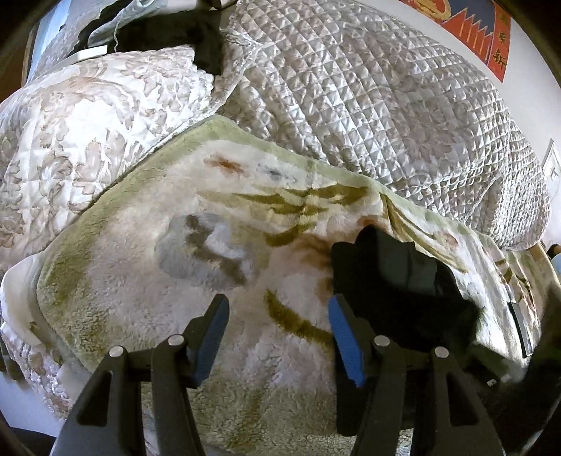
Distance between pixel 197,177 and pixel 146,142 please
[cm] approximately 10 centimetres
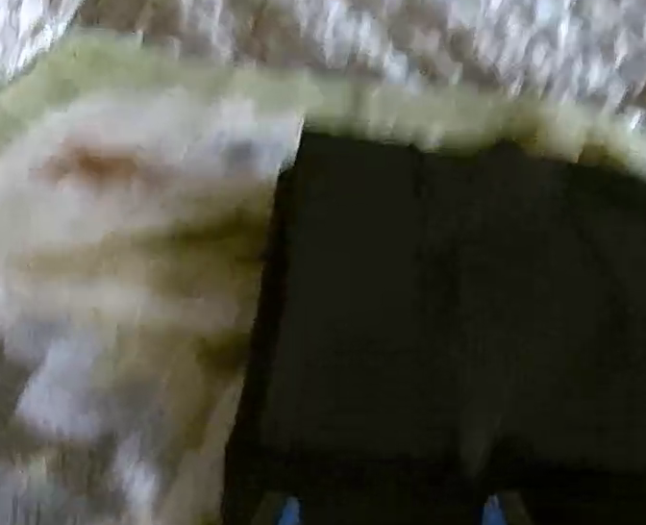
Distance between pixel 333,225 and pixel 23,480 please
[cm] approximately 13 centimetres
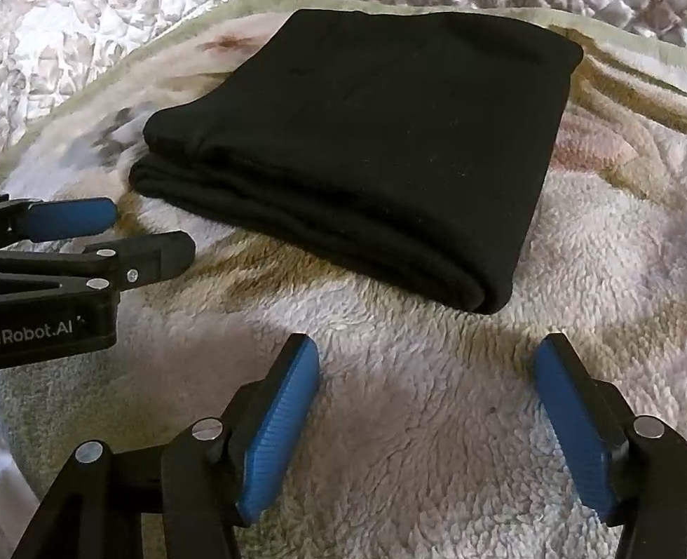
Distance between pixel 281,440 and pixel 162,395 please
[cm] approximately 6 centimetres
